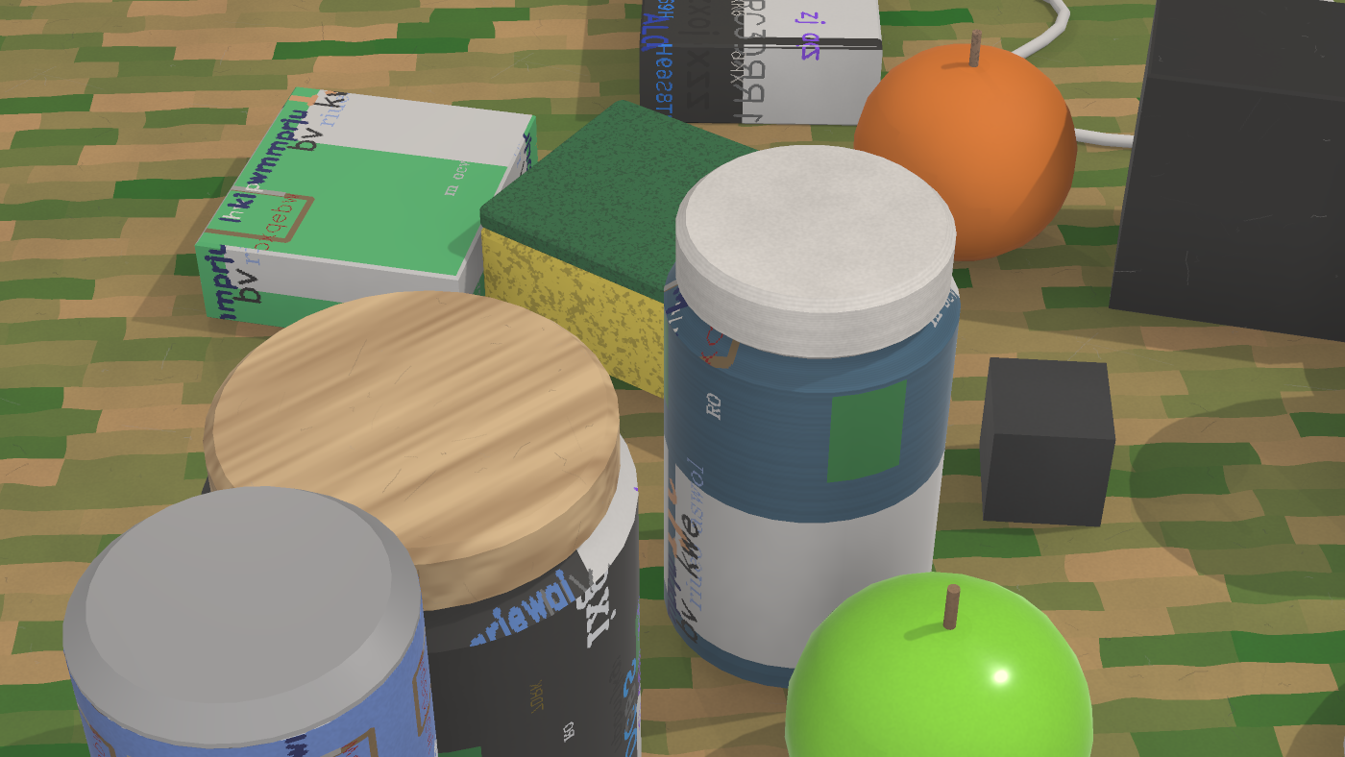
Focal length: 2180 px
Prompt: How much distance separates the camera from the box at (358, 205) in centimeters? Reply in plain English.
Response: From the lens, the box at (358, 205) is about 58.5 centimeters away.

Prompt: Compare the surface at (407, 617) with the surface at (189, 486): which one is closer to the camera? Reply in plain English.
Response: Comparing the surface at (407, 617) and the surface at (189, 486), the smaller distance from the camera belongs to the surface at (407, 617).

Prompt: I'm wondering how far the surface at (189, 486) is from the box at (358, 205). Use centimeters. Reply in plain English.
Response: Between the box at (358, 205) and the surface at (189, 486), the distance is 9.4 centimeters.

Prompt: How far do you reckon the jar at (468, 500) is from the cube at (1046, 442) in centimeters? Reply in plain English.
Response: Straight-line distance, the jar at (468, 500) to the cube at (1046, 442): 18.7 centimeters.

Prompt: what is distance of the jar at (468, 500) to the camera
Use centimeters. Reply in plain English.
Response: The z-distance from the camera to the jar at (468, 500) is 37.0 centimeters.

Prompt: Camera distance of the cube at (1046, 442) in centimeters? Reply in plain English.
Response: The distance between the lens and the cube at (1046, 442) is 51.1 centimeters.

Prompt: I'd like to know the distance between the surface at (407, 617) and the surface at (958, 68). Use centimeters. Reply in plain English.
Response: The distance separating the surface at (407, 617) and the surface at (958, 68) is roughly 30.6 centimeters.

Prompt: The surface at (177, 5) vs the surface at (256, 193), which is nearer the lens? Reply in plain English.
Response: Of the surface at (256, 193) and the surface at (177, 5), the one nearer the lens is the surface at (256, 193).

